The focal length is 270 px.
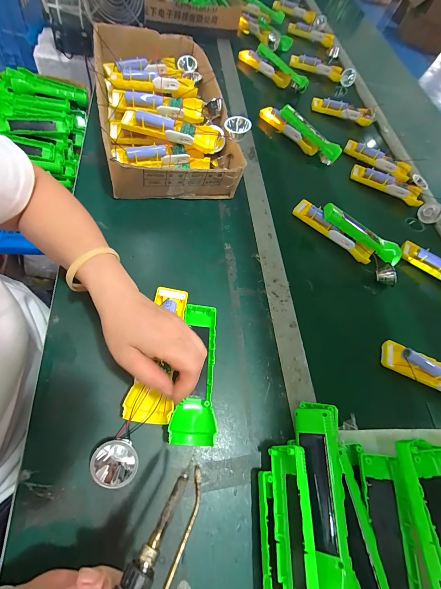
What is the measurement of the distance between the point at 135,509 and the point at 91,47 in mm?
1191

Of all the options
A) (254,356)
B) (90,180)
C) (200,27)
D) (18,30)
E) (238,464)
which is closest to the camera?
(238,464)

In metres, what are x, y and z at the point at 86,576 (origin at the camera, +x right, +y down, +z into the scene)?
(-0.092, 0.192, 0.187)

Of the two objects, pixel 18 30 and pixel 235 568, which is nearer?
pixel 235 568

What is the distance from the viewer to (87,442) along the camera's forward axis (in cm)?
28.6

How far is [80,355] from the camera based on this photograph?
1.056 feet

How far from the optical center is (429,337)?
56.5 centimetres

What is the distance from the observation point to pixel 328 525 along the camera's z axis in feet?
0.847

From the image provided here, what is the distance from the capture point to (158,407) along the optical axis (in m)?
0.311

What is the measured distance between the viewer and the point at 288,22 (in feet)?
3.055

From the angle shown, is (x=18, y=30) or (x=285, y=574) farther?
(x=18, y=30)

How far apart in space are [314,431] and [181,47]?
77.5 cm

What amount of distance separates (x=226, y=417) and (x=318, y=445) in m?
0.104

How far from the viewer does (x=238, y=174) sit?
432 millimetres

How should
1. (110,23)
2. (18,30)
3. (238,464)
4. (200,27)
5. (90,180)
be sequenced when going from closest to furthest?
(238,464) < (90,180) < (110,23) < (200,27) < (18,30)

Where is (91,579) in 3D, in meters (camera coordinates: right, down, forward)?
(-0.088, 0.194, 0.187)

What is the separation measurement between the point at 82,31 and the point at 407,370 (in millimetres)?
1233

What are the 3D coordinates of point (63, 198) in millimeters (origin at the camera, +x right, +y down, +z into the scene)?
(-189, -115, 311)

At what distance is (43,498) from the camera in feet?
0.854

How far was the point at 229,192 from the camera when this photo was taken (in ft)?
1.537

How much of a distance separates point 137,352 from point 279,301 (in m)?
0.247

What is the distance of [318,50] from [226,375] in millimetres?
1200

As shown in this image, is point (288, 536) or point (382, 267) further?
point (382, 267)
